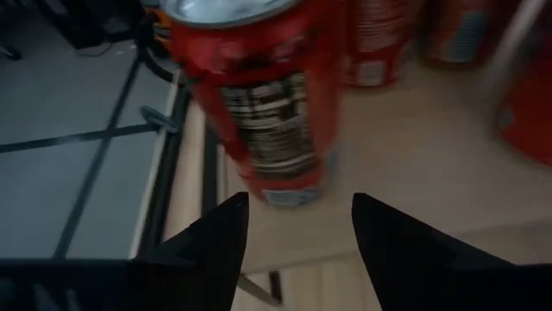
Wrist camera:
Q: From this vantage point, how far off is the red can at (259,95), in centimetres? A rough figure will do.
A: 9 cm
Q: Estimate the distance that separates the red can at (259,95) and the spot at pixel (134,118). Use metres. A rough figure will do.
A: 1.92 m
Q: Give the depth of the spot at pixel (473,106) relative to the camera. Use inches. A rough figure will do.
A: 8 in
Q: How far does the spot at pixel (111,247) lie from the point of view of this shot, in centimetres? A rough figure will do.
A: 129 cm
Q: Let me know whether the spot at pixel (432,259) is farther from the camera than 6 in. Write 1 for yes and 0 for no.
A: 0
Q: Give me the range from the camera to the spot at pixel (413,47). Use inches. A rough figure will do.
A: 8 in
